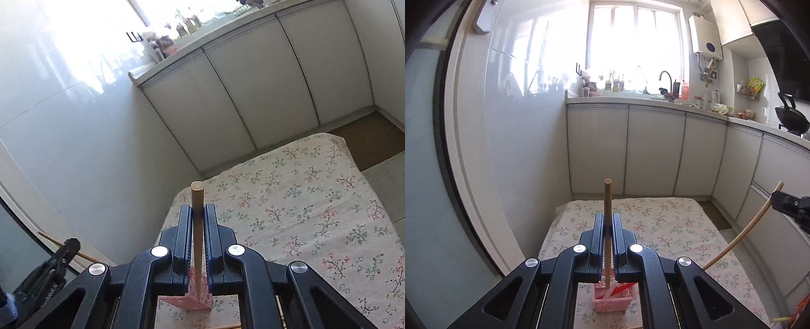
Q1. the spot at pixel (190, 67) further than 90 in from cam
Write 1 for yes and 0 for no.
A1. 0

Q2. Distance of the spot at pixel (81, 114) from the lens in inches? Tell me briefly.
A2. 24.9 in.

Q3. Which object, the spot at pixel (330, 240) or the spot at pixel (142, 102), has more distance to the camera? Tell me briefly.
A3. The spot at pixel (142, 102), it's more distant.

